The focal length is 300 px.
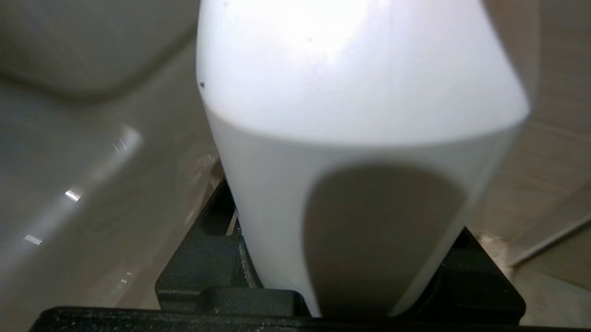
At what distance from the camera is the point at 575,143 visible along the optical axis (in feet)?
0.87

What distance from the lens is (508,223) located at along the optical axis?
0.38 m

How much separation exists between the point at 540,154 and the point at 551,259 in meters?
0.15

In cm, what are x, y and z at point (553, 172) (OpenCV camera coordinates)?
(25.6, 0.6, 29.4)

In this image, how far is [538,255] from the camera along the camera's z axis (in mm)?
357

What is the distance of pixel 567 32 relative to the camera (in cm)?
21.1

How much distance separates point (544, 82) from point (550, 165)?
0.317 feet

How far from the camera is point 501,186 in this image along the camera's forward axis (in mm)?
344

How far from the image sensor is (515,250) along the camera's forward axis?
385 millimetres

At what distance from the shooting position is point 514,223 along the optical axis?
14.48 inches

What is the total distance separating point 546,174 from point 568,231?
74 mm

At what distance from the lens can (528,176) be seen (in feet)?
1.03

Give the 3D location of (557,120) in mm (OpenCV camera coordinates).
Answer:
(227, -40, 257)

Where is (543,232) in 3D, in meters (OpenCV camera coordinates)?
(0.285, 0.077, 0.341)

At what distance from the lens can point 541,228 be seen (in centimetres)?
34.0
